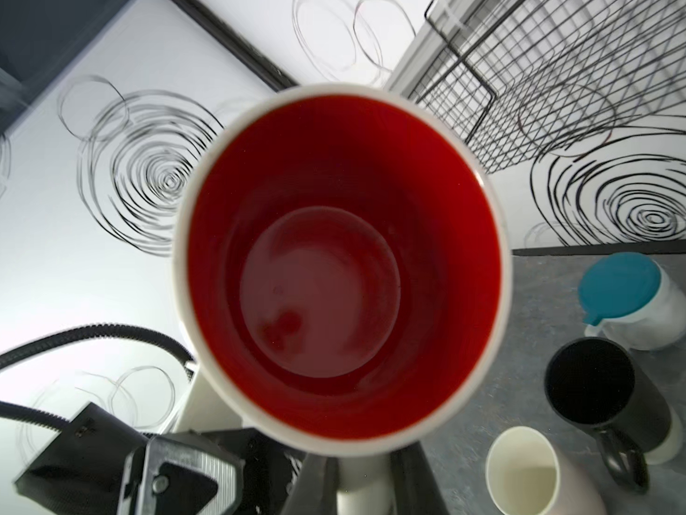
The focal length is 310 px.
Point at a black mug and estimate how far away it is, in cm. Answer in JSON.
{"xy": [602, 393], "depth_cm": 35.3}
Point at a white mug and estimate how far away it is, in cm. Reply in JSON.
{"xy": [533, 502], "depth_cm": 32.2}
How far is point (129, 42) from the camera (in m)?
0.661
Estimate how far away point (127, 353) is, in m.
0.648
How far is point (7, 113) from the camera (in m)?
0.701
